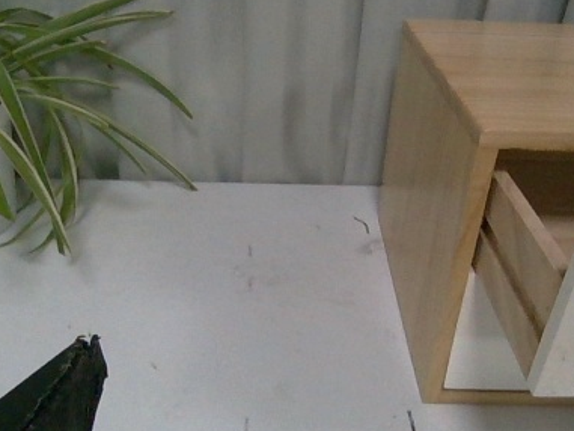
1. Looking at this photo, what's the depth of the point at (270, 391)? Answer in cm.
Approximately 44.3 cm.
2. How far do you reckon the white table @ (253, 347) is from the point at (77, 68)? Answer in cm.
Approximately 35.3 cm.
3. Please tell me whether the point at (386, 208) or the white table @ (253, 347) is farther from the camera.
The point at (386, 208).
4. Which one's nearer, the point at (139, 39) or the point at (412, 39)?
The point at (412, 39).
